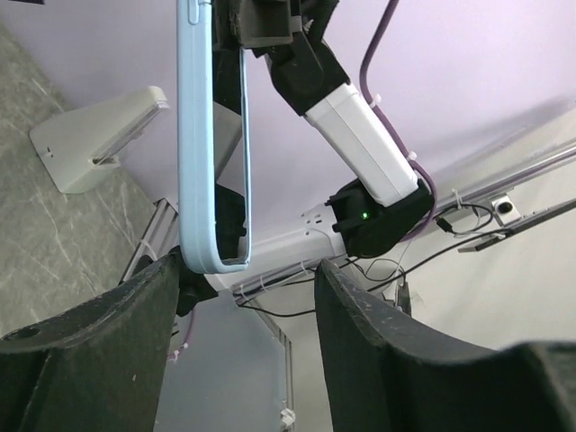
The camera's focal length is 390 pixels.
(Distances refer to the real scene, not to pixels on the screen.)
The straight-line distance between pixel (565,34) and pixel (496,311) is 33.0 inches.
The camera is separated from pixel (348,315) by 3.6 inches.
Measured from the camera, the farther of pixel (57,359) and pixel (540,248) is pixel (540,248).
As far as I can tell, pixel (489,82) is 31.4 inches from the camera.
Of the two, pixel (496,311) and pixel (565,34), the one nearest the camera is pixel (565,34).
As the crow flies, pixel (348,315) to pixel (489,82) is 33.7 inches.
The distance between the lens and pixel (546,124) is 34.6 inches.
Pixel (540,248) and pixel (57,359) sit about 52.8 inches from each other.
